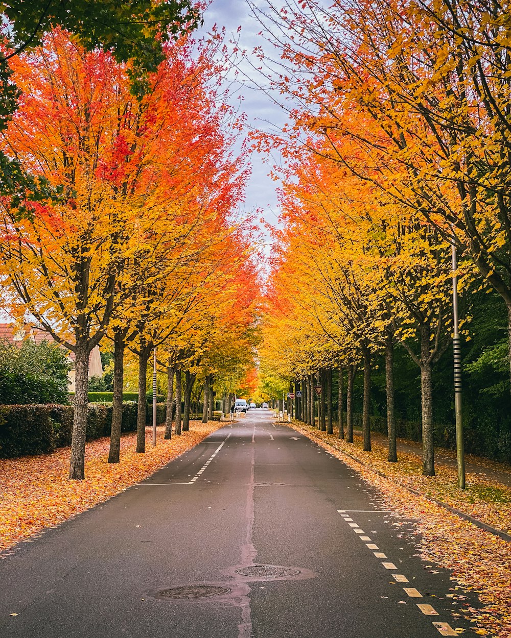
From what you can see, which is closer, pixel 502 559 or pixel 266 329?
pixel 502 559

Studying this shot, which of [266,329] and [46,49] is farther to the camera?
[266,329]

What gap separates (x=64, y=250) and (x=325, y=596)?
447 inches

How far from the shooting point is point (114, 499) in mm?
14281

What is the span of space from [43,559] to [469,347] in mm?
20347

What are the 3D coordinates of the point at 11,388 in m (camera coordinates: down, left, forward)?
(2.56, 8.97, 23.72)

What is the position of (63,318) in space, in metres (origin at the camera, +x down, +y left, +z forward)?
(-0.02, 4.77, 16.03)

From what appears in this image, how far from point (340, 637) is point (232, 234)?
19.8 m

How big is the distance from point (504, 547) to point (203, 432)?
3632 cm

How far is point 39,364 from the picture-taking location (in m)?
31.2

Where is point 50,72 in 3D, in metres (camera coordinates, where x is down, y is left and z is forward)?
(-5.79, 4.82, 15.15)

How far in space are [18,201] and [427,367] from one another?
1311cm

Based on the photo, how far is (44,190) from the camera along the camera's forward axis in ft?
29.8

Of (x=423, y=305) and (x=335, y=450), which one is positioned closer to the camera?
(x=423, y=305)

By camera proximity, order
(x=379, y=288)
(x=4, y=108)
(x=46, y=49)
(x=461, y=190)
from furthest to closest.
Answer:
1. (x=379, y=288)
2. (x=46, y=49)
3. (x=461, y=190)
4. (x=4, y=108)

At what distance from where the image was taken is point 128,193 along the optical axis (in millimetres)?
16219

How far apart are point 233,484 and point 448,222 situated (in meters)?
9.00

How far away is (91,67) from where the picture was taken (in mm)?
15000

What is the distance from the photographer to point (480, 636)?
550 cm

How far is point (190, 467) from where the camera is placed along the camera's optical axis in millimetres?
21859

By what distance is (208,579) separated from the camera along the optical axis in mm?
7312

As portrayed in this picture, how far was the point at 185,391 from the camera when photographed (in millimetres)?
44031

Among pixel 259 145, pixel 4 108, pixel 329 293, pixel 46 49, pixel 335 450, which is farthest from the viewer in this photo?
pixel 335 450
